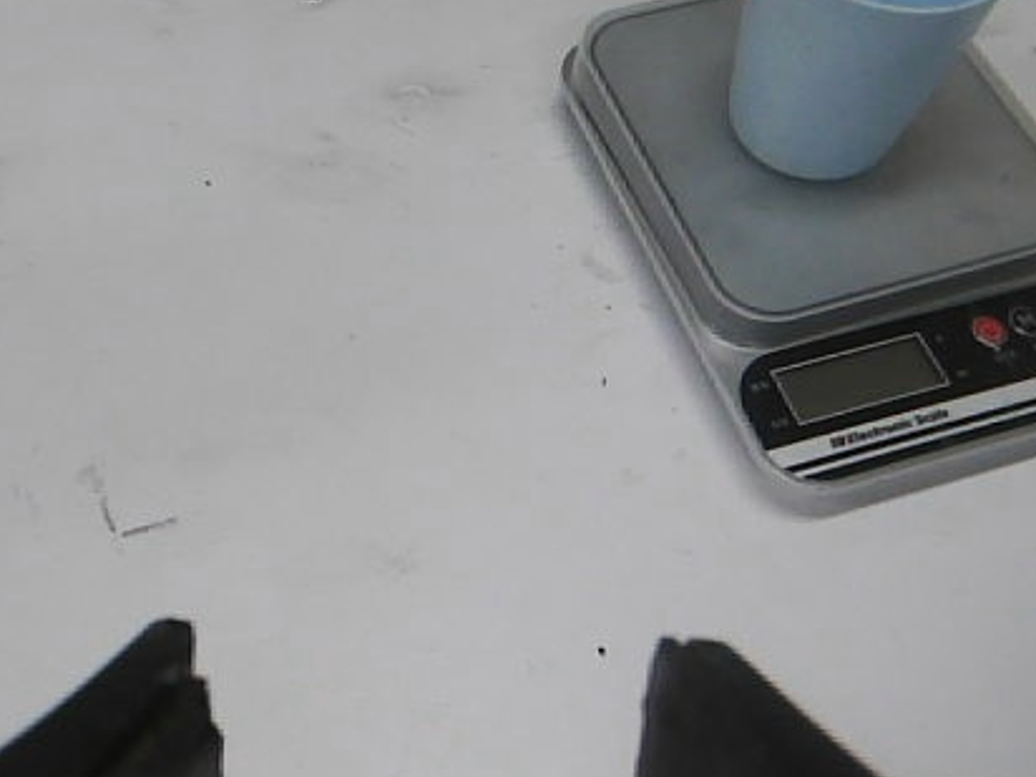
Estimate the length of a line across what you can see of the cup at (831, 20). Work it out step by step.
Physical size ≈ 6.4 cm
Opposite edges: (745, 6), (964, 43)
Size in the image = √((964 − 745)² + (43 − 6)²) = 222 px
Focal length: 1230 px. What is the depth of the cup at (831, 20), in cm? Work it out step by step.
Depth = focal length × physical size ÷ size in the image = 1230 × 6.4 ÷ 222 = 35.5 cm
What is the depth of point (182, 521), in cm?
38.2
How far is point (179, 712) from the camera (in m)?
0.108
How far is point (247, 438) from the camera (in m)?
0.398
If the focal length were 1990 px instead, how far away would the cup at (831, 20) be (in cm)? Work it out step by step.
Depth = focal length × physical size ÷ size in the image = 1990 × 6.4 ÷ 222 = 57.4 cm
